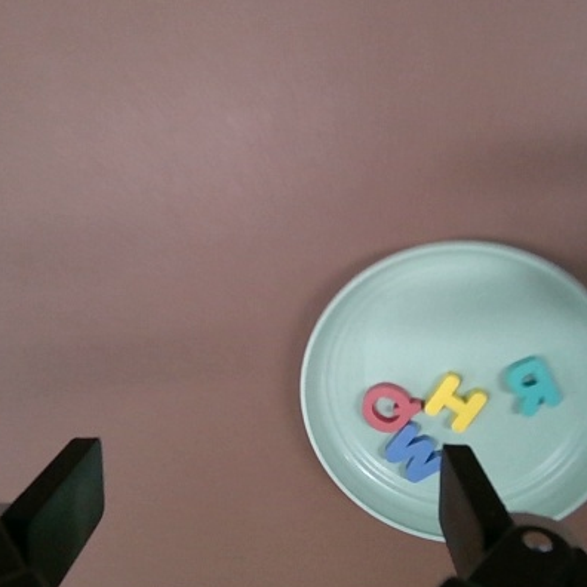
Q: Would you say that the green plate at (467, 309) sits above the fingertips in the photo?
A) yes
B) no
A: A)
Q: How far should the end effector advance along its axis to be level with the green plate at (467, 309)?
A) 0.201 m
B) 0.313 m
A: A)
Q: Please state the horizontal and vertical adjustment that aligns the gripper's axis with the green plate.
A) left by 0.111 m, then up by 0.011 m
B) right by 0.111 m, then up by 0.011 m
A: B)
